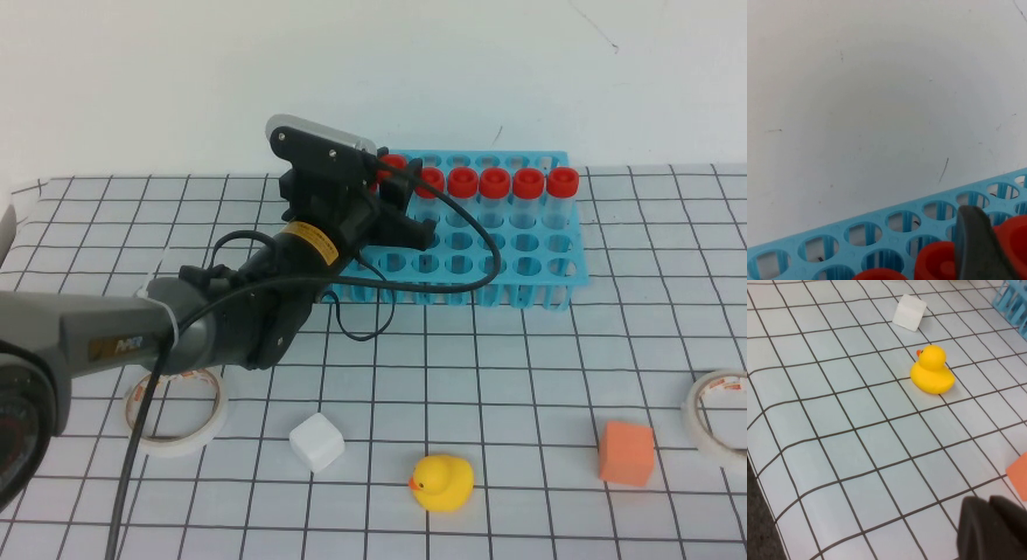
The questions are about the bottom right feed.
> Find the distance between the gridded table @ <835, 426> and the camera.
roughly 34.8cm
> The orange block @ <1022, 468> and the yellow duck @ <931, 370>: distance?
roughly 13.6cm
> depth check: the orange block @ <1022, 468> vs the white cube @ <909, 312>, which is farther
the white cube
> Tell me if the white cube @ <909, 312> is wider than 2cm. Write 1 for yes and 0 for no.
1
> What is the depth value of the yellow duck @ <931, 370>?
roughly 39.1cm
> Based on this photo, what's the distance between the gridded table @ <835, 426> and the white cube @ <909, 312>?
roughly 20.0cm
